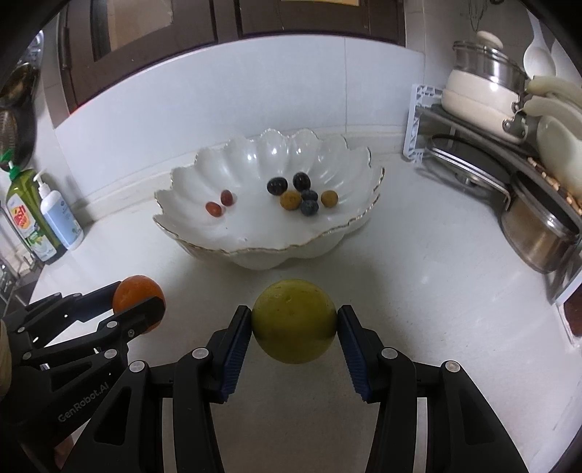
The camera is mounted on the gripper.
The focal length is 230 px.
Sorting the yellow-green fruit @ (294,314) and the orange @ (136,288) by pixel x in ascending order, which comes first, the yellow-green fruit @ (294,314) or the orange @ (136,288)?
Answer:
The orange.
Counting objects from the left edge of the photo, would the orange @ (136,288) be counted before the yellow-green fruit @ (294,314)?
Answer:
Yes.
